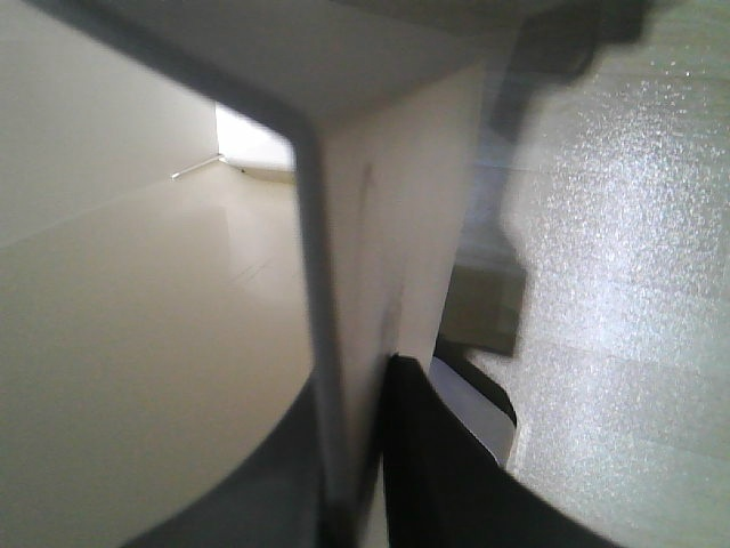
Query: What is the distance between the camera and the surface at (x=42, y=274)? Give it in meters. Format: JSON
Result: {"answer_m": 0.343}
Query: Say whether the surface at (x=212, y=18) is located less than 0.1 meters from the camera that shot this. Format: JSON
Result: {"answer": true}
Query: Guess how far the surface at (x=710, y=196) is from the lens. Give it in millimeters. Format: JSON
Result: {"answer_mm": 655}
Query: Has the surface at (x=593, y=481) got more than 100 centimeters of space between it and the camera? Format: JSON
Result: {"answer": false}
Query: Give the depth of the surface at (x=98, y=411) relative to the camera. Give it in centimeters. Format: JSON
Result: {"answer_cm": 24.7}
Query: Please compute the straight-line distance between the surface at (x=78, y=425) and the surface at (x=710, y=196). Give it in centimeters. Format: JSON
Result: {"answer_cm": 67.6}
